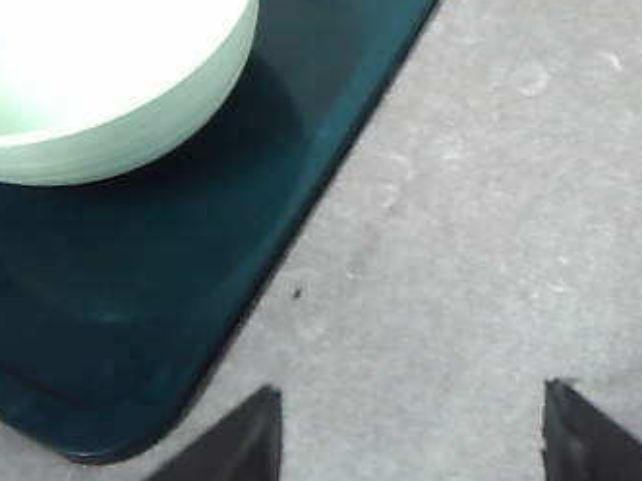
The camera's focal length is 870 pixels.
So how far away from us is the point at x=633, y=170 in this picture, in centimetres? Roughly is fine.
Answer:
I'd say 29 cm.
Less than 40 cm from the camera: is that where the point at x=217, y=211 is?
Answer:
Yes.
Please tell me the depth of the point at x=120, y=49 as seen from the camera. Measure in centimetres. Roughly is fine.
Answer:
It's roughly 33 cm from the lens.
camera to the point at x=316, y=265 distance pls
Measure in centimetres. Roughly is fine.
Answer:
About 29 cm.
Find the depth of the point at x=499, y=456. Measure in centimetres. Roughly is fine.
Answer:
25 cm, roughly.
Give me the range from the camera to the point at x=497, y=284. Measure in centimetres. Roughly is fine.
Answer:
The camera is 28 cm from the point at x=497, y=284.
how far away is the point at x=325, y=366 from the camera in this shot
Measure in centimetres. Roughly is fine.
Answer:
About 27 cm from the camera.
